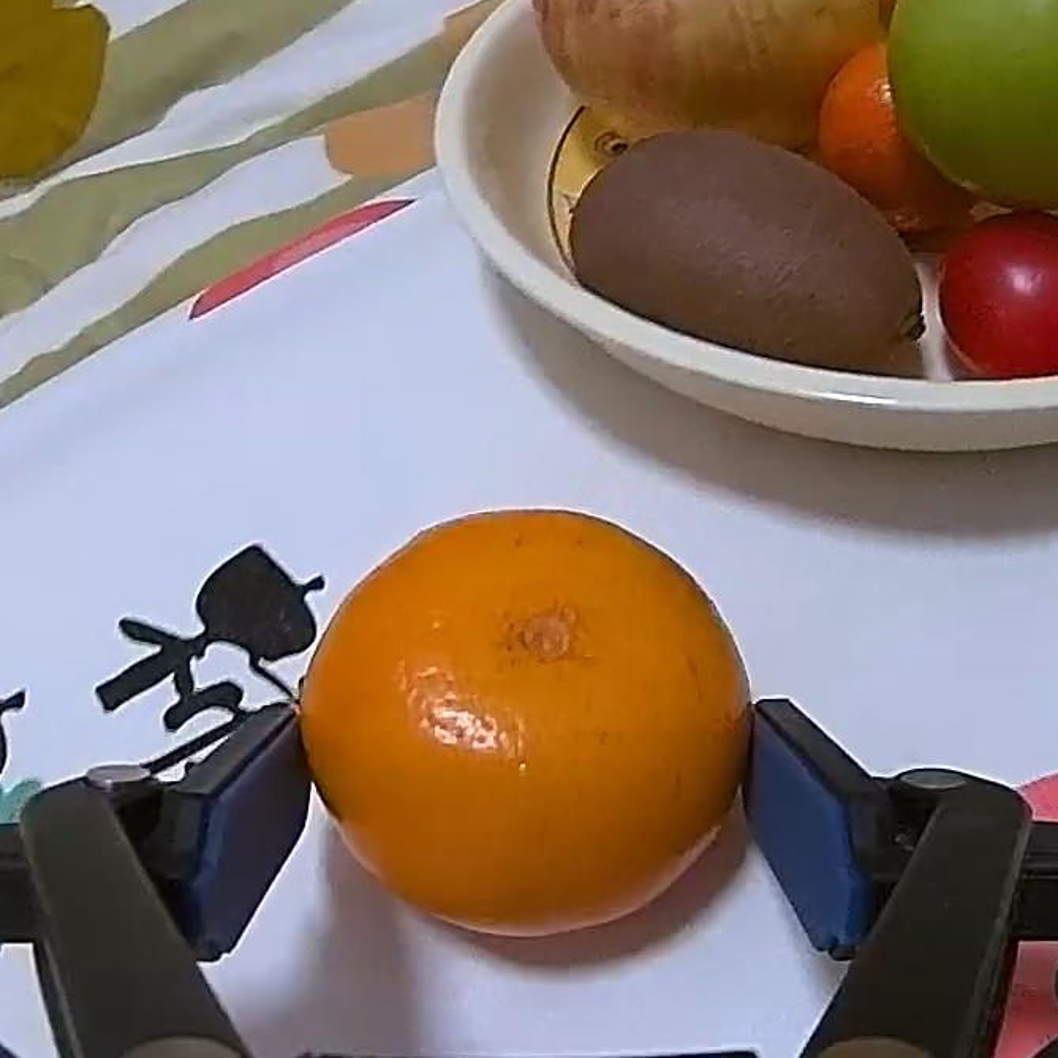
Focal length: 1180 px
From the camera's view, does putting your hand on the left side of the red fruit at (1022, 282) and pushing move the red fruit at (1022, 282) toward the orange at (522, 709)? no
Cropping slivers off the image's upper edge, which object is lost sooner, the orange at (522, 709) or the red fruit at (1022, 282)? the red fruit
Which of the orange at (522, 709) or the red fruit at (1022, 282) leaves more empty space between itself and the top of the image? the orange
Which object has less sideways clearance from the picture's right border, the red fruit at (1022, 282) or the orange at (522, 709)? the red fruit
